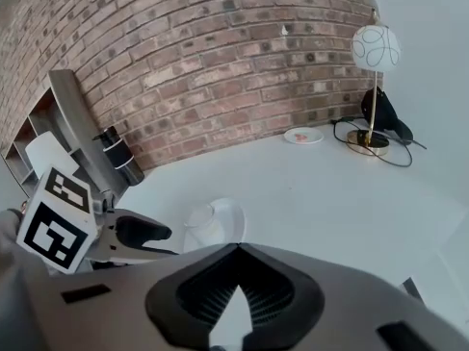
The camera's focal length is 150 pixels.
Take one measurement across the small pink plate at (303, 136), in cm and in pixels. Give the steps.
Physical span ≈ 15.1 cm
Opposite edges: (283, 135), (322, 135)
Span in the image = 322 - 283 = 39 px
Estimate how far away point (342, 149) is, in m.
0.417
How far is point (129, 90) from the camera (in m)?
0.432
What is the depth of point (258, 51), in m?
0.415
